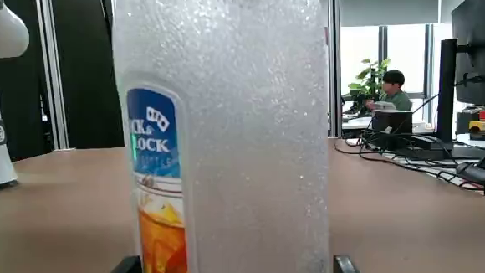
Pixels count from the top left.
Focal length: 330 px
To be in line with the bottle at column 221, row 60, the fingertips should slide 4 mm to the left.
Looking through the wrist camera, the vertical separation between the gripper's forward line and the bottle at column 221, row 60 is 88 mm up.
